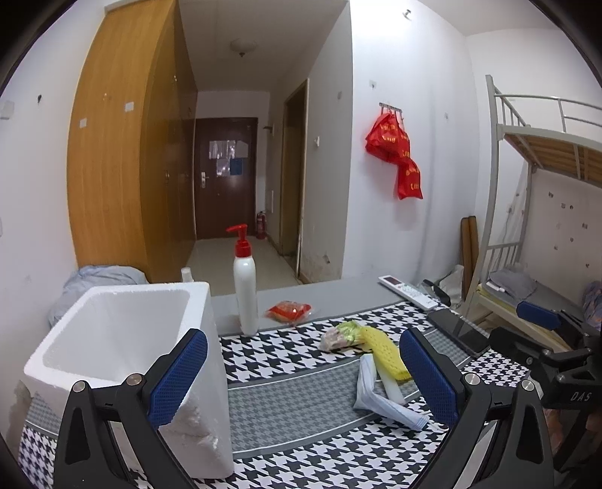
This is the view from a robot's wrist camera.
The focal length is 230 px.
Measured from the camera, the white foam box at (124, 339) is 0.23m away.
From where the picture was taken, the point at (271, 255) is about 3.09m away.
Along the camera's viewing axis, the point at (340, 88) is 1.27m out.
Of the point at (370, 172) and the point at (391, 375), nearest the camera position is the point at (391, 375).
